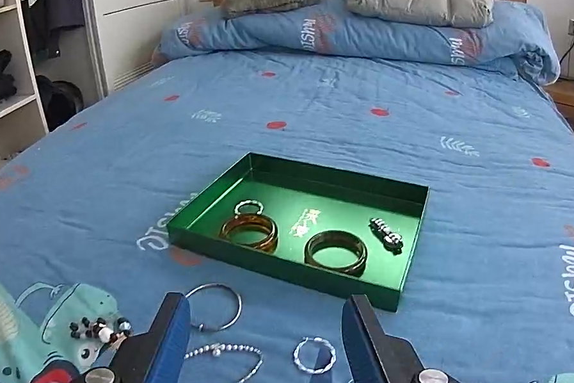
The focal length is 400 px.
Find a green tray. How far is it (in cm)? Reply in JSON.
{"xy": [290, 189], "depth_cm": 61.2}
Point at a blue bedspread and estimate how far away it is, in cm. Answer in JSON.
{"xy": [535, 284], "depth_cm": 39.8}
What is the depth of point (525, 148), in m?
0.717
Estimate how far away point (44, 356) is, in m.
0.375
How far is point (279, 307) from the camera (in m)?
0.414
